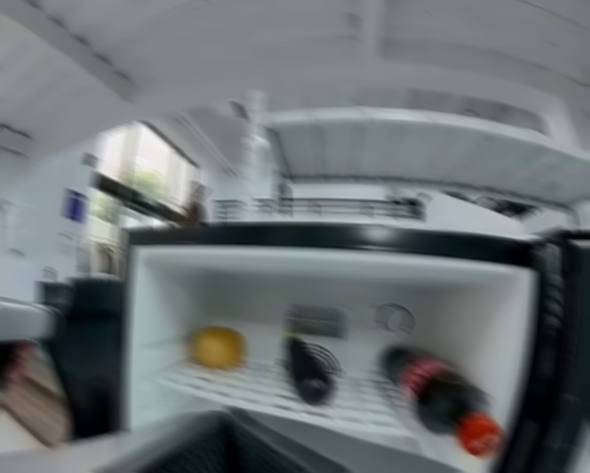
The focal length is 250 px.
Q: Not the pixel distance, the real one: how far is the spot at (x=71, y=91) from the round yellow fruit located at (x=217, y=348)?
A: 2.718 m
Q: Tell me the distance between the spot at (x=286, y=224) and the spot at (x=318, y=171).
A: 1.214 m
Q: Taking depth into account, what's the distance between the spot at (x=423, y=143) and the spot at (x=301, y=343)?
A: 1.021 m
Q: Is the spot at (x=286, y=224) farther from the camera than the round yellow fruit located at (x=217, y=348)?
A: no
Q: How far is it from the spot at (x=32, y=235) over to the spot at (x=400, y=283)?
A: 3.587 m
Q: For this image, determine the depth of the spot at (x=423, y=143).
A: 1.034 m
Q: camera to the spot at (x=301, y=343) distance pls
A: 0.347 m
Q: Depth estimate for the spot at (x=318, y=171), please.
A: 1.371 m
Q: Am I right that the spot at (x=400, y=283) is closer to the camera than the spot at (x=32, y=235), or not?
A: yes
